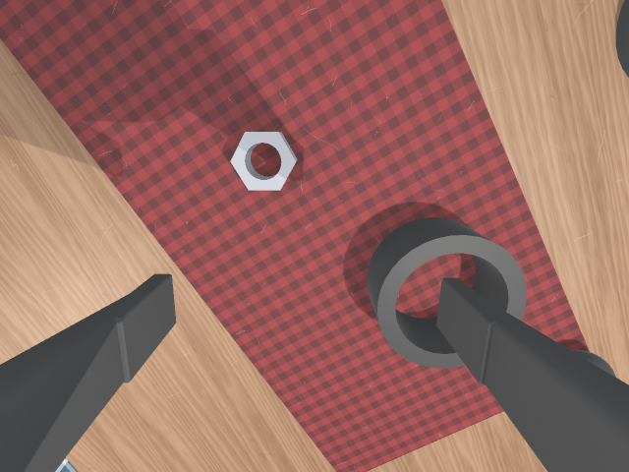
Which side of the fingers is the nut on, and how far over? I need it in inches.
left by 1.7
left or right to line up w/ the roll of tape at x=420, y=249?
right
Current distance from fingertips to the surface at x=448, y=143? I need it in inches. Leave out the unit.
7.0
Distance between end-effector fingertips and the surface at x=448, y=10? I need it in inches. Leave out the unit.
8.4
Guess how far the nut is from the lens. I need it in inches. Leave out the unit.
8.9
Move the end effector until it points at the surface at x=142, y=8 — how far in each direction, sideways and vertical? I need it in inches.
left by 4.2, then up by 5.7
Robot, how far up or down in your own frame do you need to shift to line up with the nut? I need it in inches.
up by 1.8
